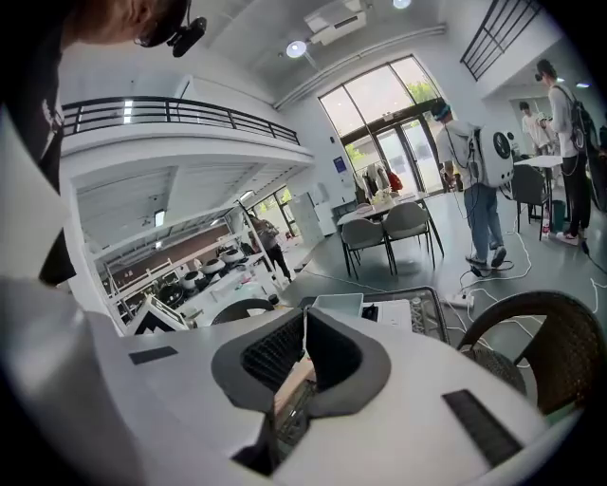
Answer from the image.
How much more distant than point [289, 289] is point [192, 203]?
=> 3.9 ft
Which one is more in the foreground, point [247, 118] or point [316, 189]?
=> point [247, 118]
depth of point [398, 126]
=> 10.2 ft
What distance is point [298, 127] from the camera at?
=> 14.1 ft
